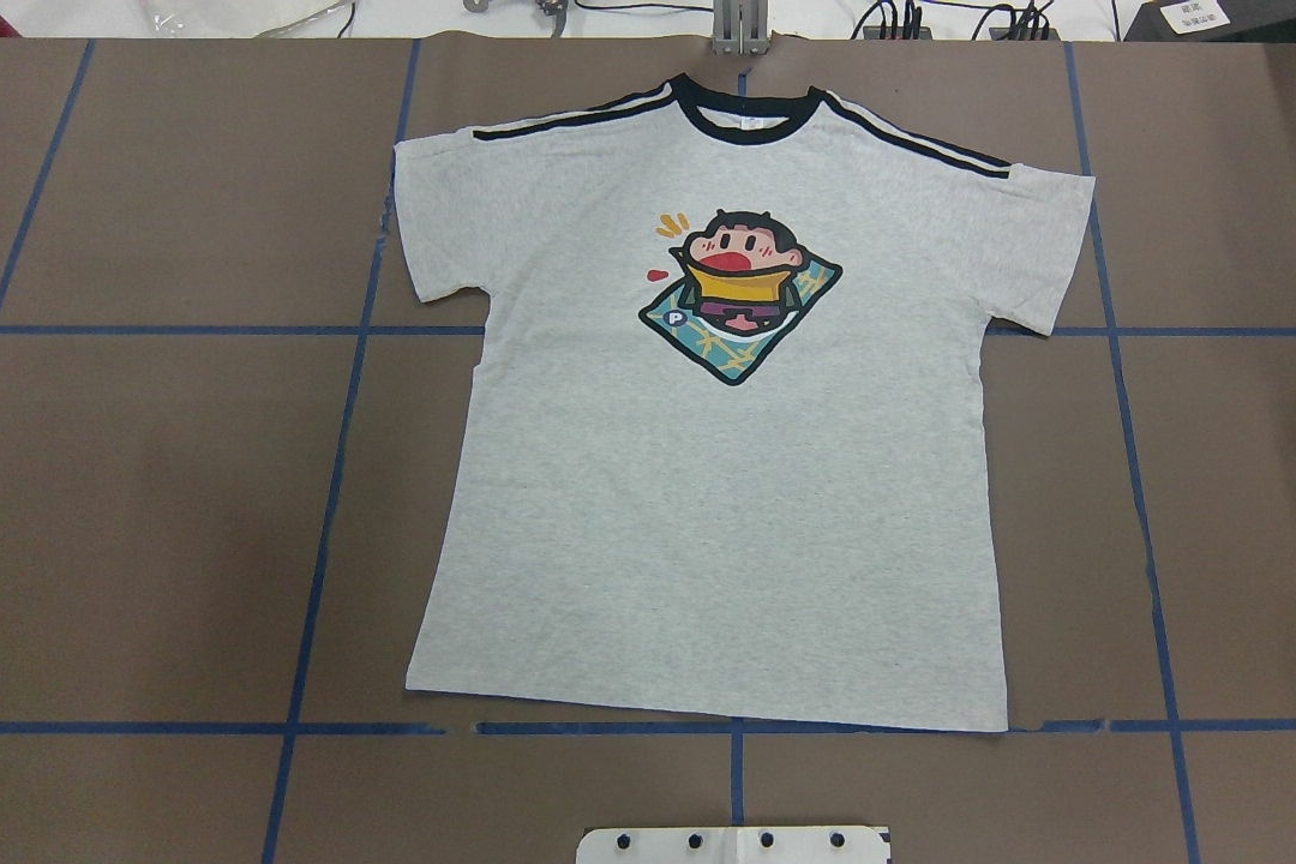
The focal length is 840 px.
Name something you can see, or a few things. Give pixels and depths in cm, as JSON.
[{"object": "aluminium frame post", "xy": [739, 25], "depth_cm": 98.7}]
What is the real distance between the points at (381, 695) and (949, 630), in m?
0.526
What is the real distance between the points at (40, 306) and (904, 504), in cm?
93.8
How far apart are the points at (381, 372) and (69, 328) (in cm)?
34.2
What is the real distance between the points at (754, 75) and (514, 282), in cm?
39.2
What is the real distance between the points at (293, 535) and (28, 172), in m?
0.561
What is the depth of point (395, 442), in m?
0.853
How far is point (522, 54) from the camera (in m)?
1.030
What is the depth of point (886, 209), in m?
0.952
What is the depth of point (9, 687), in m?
0.760
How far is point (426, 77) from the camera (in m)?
1.012
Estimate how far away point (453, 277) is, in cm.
91.0
